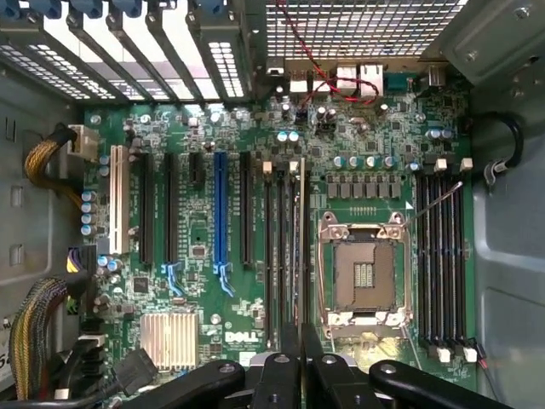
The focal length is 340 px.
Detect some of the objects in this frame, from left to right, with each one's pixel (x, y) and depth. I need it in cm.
1. multicolored cable bundle: [27, 354], 19.3 cm
2. multicolored cable bundle: [37, 161], 21.0 cm
3. white expansion slot: [119, 189], 26.4 cm
4. black cable connector: [137, 370], 22.1 cm
5. black RAM slot: [146, 195], 27.3 cm
6. black expansion slot: [170, 164], 27.0 cm
7. silver heatsink: [170, 340], 26.7 cm
8. black RAM slot: [195, 159], 27.0 cm
9. blue expansion slot: [220, 175], 27.0 cm
10. black RAM slot: [245, 168], 27.0 cm
11. black RAM slot: [280, 216], 27.5 cm
12. black RAM slot: [290, 267], 27.4 cm
13. black RAM slot: [306, 290], 27.0 cm
14. green computer motherboard: [354, 221], 27.6 cm
15. black RAM slot: [424, 310], 27.0 cm
16. black RAM slot: [434, 212], 27.1 cm
17. black RAM slot: [447, 238], 26.9 cm
18. black RAM slot: [460, 272], 26.9 cm

